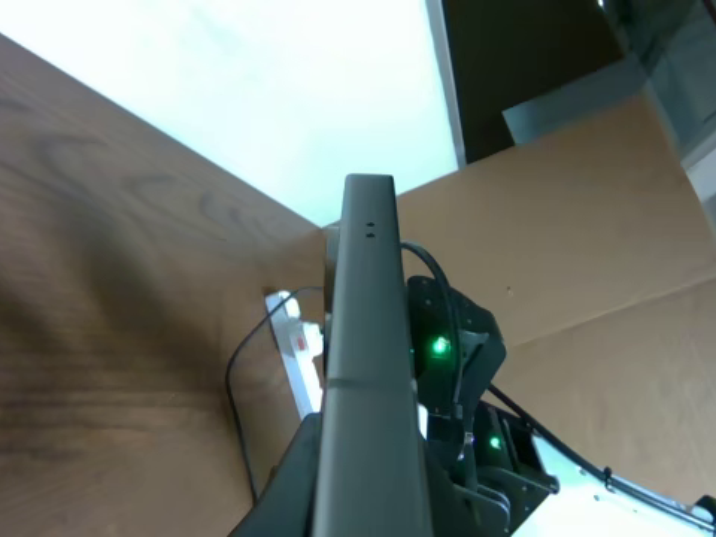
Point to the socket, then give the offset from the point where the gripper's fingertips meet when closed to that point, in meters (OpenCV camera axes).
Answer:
(299,358), offset (-0.087, 0.097, 0.609)

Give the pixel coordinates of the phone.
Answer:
[370,330]

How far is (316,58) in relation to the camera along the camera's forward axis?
585mm

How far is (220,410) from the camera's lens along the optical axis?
0.516 meters

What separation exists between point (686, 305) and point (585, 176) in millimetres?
314

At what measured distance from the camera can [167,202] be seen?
1.879 feet

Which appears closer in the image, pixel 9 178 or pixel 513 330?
pixel 9 178

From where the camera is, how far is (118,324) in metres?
0.423

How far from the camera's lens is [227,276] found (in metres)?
0.646

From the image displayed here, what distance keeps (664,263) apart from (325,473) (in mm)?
1041

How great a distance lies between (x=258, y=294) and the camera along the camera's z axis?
0.716 metres

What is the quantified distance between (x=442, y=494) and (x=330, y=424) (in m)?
0.018

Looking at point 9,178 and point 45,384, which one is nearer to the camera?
point 45,384

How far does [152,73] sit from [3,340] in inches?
12.83

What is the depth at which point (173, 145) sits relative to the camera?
63.6cm

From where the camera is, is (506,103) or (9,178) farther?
(506,103)

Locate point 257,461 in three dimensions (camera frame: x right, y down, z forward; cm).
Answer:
(-11.3, 21.8, 54.8)

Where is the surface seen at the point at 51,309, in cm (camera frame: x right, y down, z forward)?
(-22.6, 3.0, 36.2)

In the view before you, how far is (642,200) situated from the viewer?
93.9 centimetres
